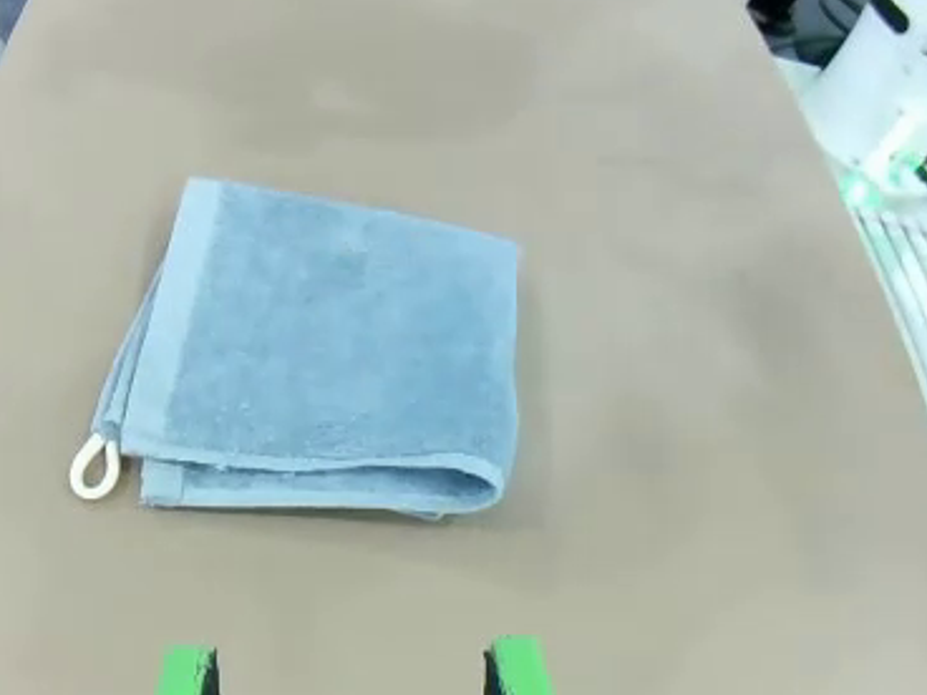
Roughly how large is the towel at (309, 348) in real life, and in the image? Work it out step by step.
Real size ≈ 19.4 cm
Endpoints: (125, 340), (513, 357)
Size in the image = √((513 - 125)² + (357 - 340)²) = 388 px
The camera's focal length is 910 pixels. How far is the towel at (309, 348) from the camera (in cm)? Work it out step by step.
Distance = focal length · real size / size in the image = 910 · 19.4 / 388 = 45.5 cm
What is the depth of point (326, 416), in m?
0.434
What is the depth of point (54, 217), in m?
0.485
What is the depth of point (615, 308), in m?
0.495
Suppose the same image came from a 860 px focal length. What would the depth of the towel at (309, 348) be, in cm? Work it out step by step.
Distance = focal length · real size / size in the image = 860 · 19.4 / 388 = 43.0 cm
